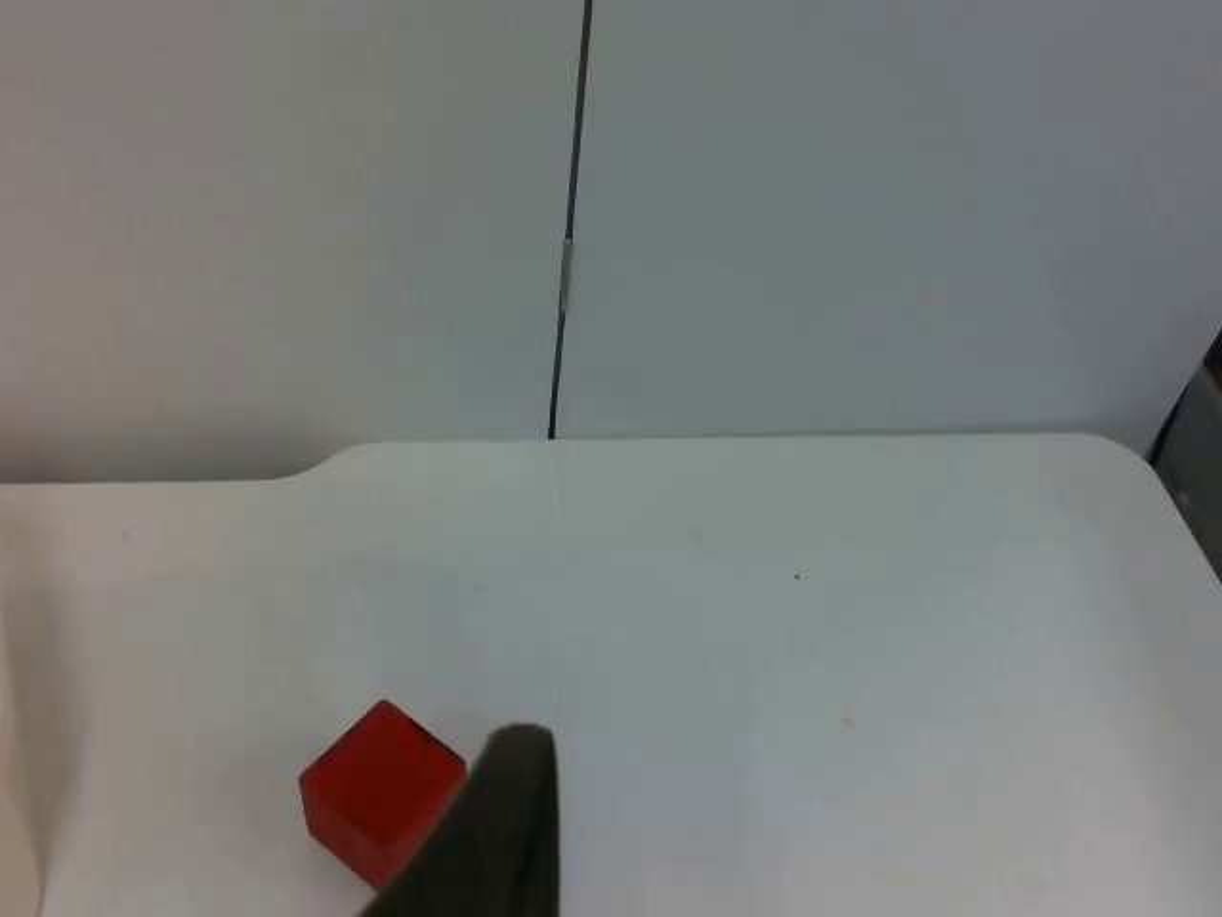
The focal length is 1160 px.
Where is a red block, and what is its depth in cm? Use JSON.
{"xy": [379, 788], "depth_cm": 47.9}
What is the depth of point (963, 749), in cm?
57.6
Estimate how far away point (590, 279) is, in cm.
60.7
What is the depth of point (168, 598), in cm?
59.4
